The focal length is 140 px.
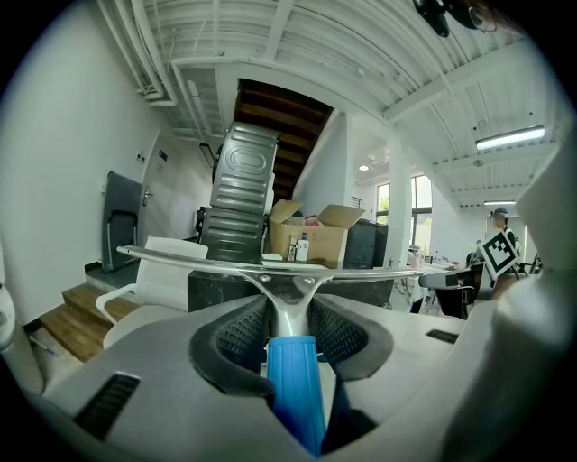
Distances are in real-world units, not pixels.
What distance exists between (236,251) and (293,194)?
7.850 feet

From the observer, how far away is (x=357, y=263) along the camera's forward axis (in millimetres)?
1623

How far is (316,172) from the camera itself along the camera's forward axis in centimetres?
218.5

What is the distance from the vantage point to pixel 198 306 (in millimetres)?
387

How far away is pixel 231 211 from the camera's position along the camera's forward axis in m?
1.11

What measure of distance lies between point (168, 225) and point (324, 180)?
324.7 centimetres

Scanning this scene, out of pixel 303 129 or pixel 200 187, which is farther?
pixel 200 187

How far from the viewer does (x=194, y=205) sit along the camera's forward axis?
11.542 ft

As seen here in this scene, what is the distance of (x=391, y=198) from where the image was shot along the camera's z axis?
171.2 cm

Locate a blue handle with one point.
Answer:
[295, 383]

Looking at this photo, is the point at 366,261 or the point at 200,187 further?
the point at 200,187

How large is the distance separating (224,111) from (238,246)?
80.64 inches

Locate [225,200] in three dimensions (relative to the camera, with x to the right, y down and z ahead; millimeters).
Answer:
(-544, -252, 1089)

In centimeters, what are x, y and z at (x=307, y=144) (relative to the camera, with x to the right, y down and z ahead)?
(30.9, -143.7, 206.2)

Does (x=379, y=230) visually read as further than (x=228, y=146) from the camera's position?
Yes

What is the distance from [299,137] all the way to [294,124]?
0.31 m

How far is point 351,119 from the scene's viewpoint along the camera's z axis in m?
1.48

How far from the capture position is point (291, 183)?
106.45 inches
